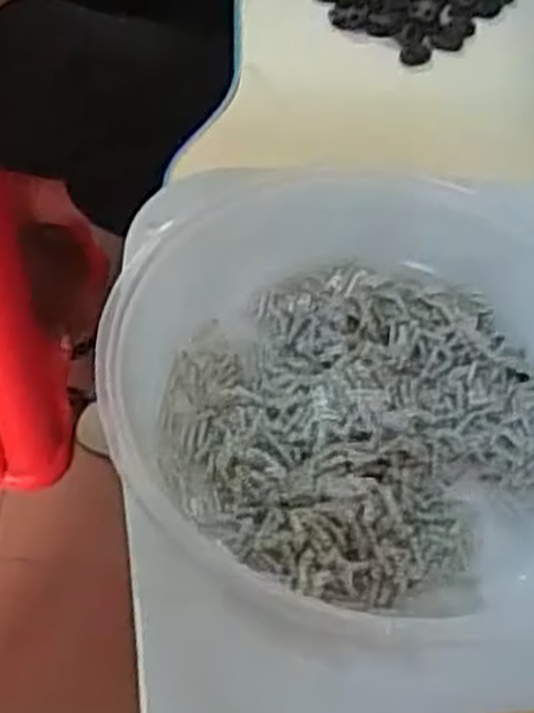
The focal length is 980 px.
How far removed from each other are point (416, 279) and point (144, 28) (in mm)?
493

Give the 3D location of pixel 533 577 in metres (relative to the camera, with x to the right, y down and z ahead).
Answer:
(0.089, 0.074, 0.341)

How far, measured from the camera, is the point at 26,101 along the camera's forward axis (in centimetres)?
75.8

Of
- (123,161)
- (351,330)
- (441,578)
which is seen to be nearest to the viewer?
(441,578)

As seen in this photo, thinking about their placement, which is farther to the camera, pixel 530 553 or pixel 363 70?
pixel 363 70

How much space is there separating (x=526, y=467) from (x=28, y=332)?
2.709 feet

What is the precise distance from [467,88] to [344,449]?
35.9 cm

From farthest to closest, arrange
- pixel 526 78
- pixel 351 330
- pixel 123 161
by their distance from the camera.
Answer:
pixel 123 161 > pixel 526 78 > pixel 351 330

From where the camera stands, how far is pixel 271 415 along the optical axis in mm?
350

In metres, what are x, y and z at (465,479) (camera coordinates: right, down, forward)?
(0.070, 0.043, 0.356)

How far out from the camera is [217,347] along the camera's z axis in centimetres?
37.9

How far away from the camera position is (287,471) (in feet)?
1.11

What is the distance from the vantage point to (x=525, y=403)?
0.38 metres

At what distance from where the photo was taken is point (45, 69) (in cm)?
75.7

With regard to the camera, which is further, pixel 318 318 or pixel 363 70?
pixel 363 70

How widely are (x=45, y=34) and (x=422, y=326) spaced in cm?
50.7

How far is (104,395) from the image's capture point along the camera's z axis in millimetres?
325

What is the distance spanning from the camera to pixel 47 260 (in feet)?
3.58

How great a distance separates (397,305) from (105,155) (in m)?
0.46

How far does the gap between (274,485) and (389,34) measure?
40.1 cm

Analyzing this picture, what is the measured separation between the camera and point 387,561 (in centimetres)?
33.0

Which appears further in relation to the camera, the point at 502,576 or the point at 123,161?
the point at 123,161

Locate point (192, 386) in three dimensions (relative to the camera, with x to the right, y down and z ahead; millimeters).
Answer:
(-28, 11, 369)
